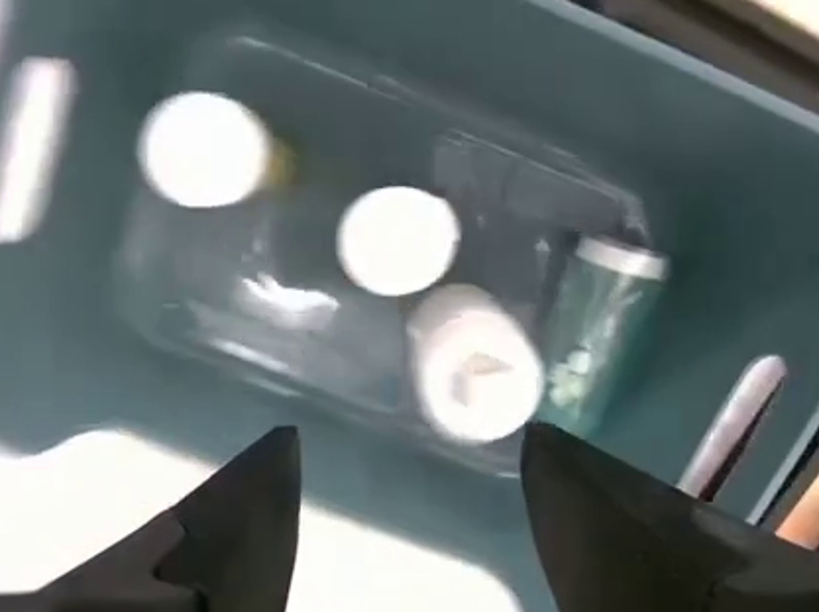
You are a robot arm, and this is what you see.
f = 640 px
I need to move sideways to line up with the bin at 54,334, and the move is 10.1 centimeters left.
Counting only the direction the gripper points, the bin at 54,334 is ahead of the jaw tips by 8.0 centimeters.
